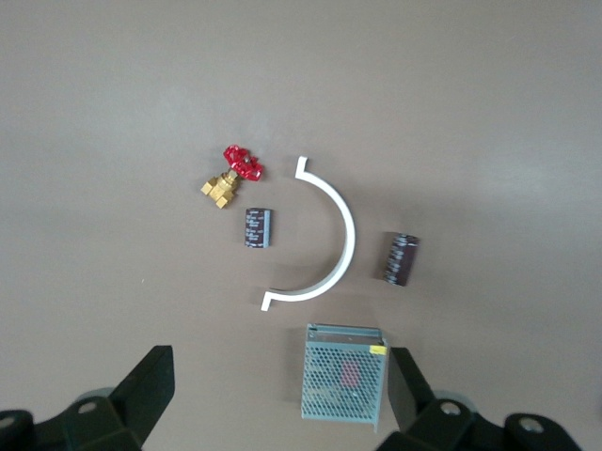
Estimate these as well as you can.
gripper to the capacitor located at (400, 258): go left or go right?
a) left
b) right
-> b
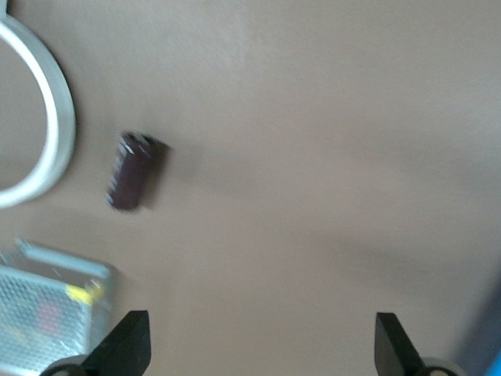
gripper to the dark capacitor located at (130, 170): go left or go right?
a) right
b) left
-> b
